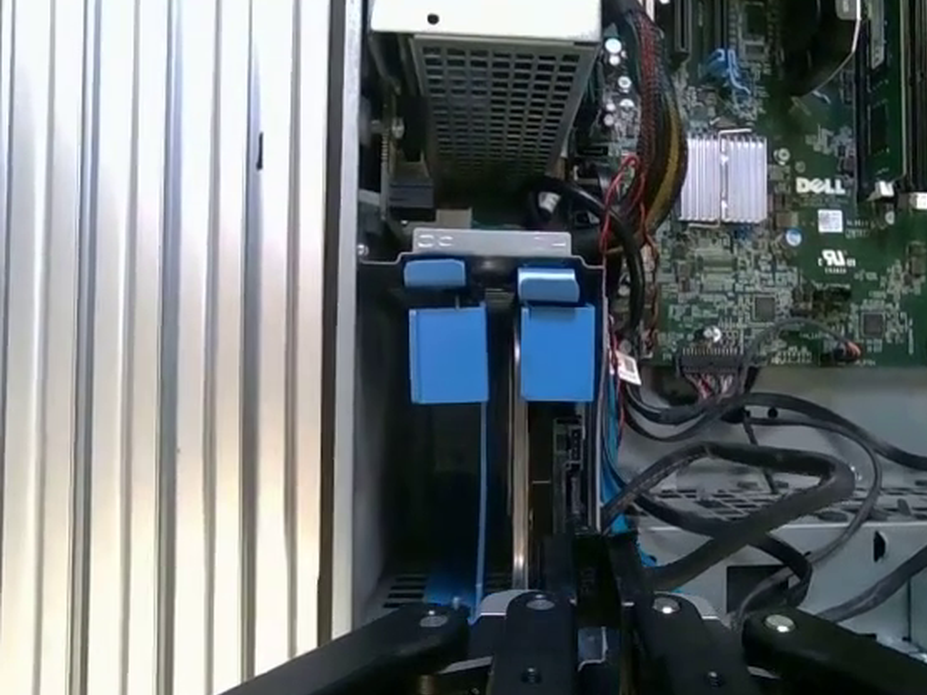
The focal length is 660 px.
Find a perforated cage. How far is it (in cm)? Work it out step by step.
Position in the image: (503, 101)
Edges: (426, 110), (573, 117)
Size in the image = sqrt((573 - 426)^2 + (117 - 110)^2) = 147 px
True size: about 5.0 cm
Distance = focal length * true size / size in the image = 660 * 5.0 / 147 = 22.4 cm
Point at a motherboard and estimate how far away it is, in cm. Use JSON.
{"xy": [907, 223], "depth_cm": 34.1}
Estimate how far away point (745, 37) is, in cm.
33.4
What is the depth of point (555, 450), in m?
0.187
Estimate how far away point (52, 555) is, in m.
0.302
